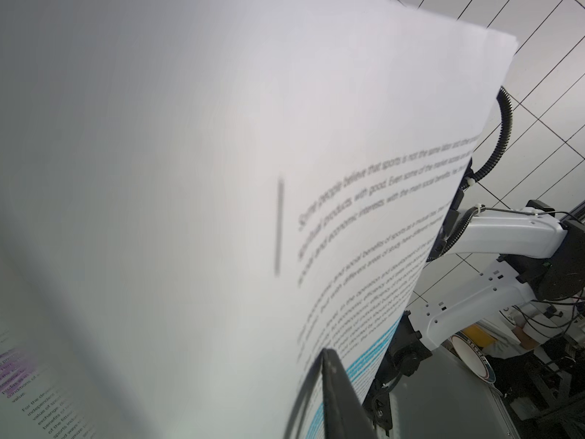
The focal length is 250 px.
[INFO] the surface at 581,273 / the surface at 391,328 distance (centimetres): 42.0
[INFO] measured depth of the surface at 477,231 (centimetres): 34.1
[INFO] the surface at 391,328 depth from viewpoint (centimetres): 14.3
